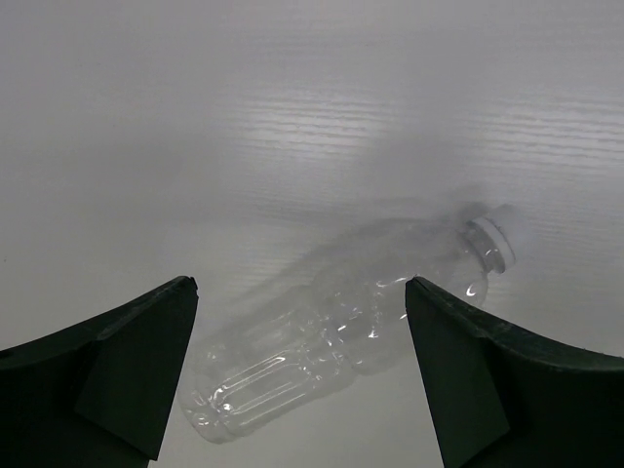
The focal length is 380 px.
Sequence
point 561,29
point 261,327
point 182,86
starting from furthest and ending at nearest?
point 261,327
point 182,86
point 561,29

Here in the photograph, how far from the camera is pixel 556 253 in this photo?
22.8 centimetres

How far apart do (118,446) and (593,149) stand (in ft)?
0.853

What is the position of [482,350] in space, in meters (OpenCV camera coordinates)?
(0.036, 0.024, 0.082)

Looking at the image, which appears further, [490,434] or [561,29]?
[561,29]

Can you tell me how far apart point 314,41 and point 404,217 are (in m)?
0.119

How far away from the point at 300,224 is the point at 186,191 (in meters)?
0.081

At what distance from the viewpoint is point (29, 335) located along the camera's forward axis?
303mm

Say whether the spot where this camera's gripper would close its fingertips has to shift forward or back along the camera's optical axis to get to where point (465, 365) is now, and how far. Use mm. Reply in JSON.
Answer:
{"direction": "back", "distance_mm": 58}

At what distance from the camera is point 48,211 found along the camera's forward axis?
0.277m

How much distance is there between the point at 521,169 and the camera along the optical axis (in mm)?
222

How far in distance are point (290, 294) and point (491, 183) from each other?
0.146 meters

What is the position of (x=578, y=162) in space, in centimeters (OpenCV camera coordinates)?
(15.1, -4.4, 21.6)

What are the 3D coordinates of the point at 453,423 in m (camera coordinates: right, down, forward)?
(0.037, 0.049, 0.100)

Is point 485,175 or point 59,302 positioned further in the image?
point 59,302

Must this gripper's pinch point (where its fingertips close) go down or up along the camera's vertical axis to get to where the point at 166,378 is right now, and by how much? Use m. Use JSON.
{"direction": "down", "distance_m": 0.028}

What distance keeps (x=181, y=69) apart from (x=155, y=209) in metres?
0.093

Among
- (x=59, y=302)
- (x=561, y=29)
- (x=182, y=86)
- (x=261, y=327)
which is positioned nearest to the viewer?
(x=561, y=29)

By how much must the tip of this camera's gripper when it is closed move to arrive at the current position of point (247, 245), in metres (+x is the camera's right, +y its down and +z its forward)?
(-0.040, -0.012, 0.108)

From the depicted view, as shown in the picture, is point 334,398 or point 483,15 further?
point 334,398

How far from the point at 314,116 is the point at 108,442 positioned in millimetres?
197

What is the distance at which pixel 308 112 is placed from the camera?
234 mm

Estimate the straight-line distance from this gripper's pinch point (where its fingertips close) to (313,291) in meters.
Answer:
0.110

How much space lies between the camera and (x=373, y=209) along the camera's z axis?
240 millimetres

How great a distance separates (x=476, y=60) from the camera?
8.43 inches

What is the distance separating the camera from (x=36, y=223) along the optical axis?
28.1cm

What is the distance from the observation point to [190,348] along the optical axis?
282 millimetres
